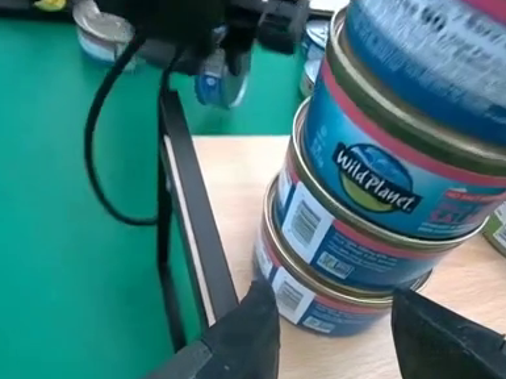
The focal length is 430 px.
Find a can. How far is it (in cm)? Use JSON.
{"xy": [412, 174], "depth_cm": 12.0}
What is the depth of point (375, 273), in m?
0.162
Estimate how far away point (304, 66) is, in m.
0.580
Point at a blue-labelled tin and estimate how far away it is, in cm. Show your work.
Pixel: (335, 311)
Edges: (259, 233), (362, 331)
Size in pixels = sqrt((362 - 259)^2 + (331 - 233)^2) = 142 px
Real size: about 6.6 cm
Distance from the camera = focal length * real size / size in pixels = 430 * 6.6 / 142 = 20.0 cm
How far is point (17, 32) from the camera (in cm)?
50.7
